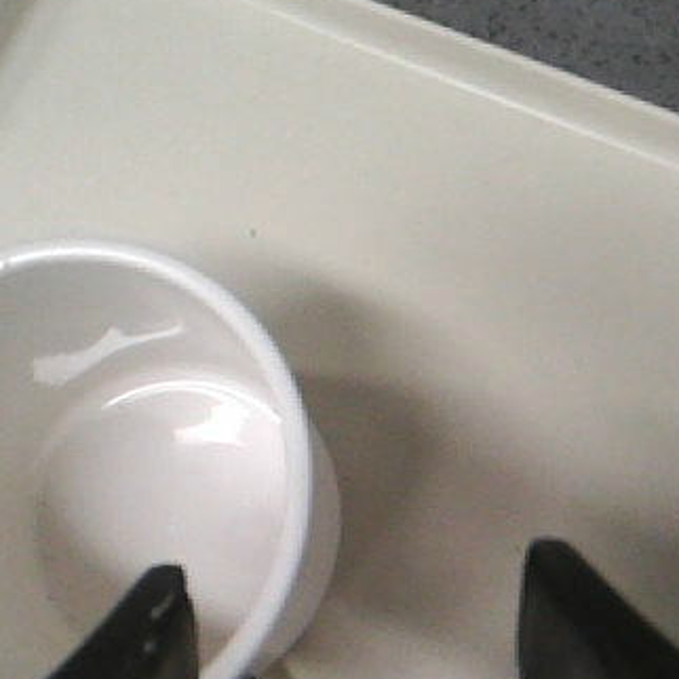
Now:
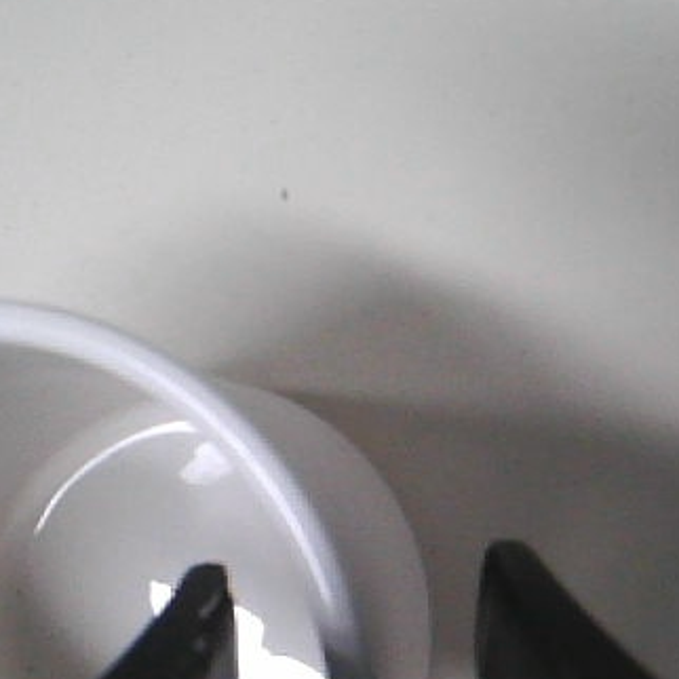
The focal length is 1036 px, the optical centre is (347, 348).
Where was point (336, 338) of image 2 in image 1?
[283, 331]
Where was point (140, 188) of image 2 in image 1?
[150, 225]
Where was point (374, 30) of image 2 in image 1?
[320, 130]
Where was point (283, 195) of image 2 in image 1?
[252, 233]
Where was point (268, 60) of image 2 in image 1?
[246, 145]
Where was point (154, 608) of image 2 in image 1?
[143, 512]
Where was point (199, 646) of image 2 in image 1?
on the gripper
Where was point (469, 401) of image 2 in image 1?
[372, 377]
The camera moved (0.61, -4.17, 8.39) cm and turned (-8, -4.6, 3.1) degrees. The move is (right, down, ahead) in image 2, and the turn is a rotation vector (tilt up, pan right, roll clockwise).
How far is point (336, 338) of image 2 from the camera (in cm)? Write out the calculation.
Match in image 1: (283, 331)
Lens distortion: small
With the camera's turn undone = (283, 331) rotated by (8, 4.6, -3.1) degrees = (361, 186)
Disparity in y = 186 - 338 = -152 px
Pixels from centre = 186 - 348 = -162 px
Depth = (focal length * move down - pixels from centre * move ahead) / disparity = (1036 * (-4.17) - (-162) * 8.39) / (-152) = (-4320.12 - (-1359.18)) / (-152) = -2960.94 / (-152) = 19.5 cm
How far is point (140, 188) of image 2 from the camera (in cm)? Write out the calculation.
Match in image 1: (150, 225)
Lens distortion: small
With the camera's turn undone = (150, 225) rotated by (8, 4.6, -3.1) degrees = (221, 86)
Disparity in y = 86 - 188 = -102 px
Pixels from centre = 86 - 348 = -262 px
Depth = (focal length * move down - pixels from centre * move ahead) / disparity = (1036 * (-4.17) - (-262) * 8.39) / (-102) = (-4320.12 - (-2198.18)) / (-102) = -2121.94 / (-102) = 20.8 cm
